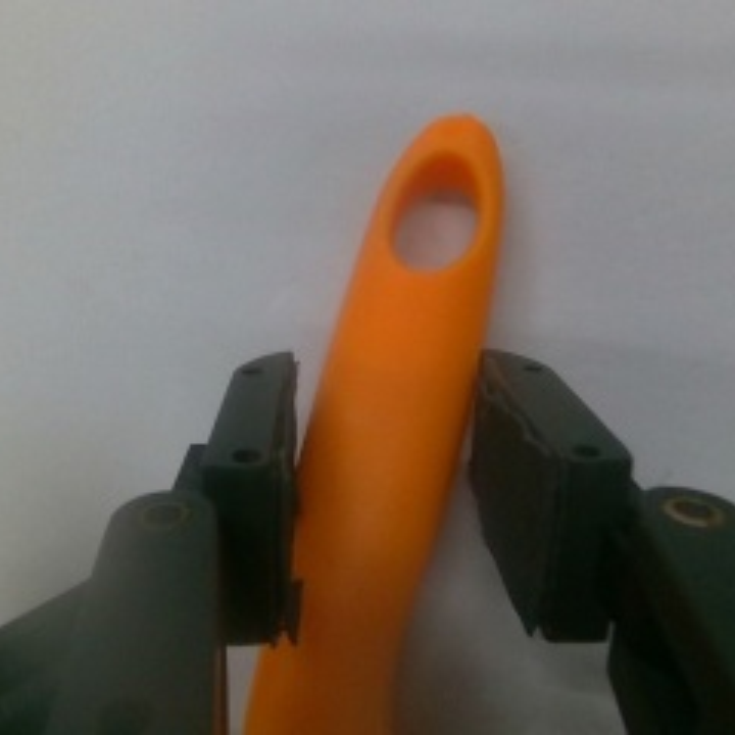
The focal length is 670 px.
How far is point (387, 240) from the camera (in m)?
0.10
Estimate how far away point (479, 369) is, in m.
0.09
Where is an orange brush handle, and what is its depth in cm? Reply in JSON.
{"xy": [387, 421], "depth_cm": 8.9}
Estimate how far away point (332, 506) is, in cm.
8.7
